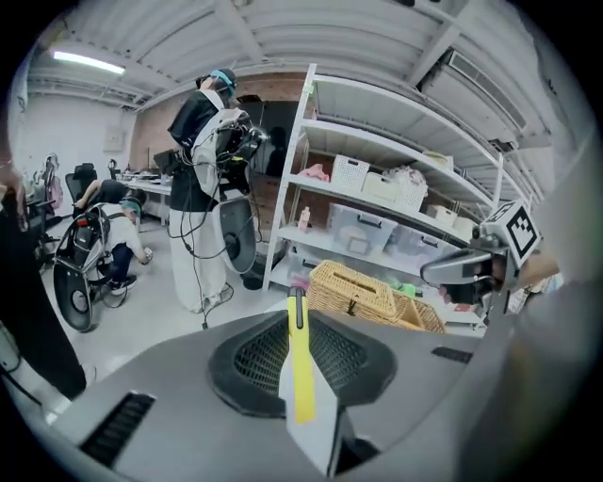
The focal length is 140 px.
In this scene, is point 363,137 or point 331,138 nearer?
point 363,137

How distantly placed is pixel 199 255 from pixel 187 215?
250 millimetres

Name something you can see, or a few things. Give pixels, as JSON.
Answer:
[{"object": "knife", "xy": [301, 377]}]

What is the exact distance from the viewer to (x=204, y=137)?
0.46 m

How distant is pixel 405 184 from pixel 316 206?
0.96 metres

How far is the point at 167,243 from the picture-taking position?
5.187 feet

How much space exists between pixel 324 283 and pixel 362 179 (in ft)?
3.10

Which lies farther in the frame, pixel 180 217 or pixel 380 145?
pixel 380 145

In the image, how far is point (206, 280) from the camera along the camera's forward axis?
879mm

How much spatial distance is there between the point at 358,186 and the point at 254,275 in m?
1.28

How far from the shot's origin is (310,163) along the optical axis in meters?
1.45

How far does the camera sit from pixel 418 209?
0.88m

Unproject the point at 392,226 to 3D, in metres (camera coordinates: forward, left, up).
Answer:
(0.839, -0.617, 0.106)

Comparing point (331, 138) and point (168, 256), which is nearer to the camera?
point (331, 138)

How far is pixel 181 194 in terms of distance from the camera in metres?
0.56

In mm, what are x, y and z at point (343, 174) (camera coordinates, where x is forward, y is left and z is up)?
(945, -319, 492)

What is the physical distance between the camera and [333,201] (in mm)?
1558

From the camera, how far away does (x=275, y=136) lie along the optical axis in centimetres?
104.7
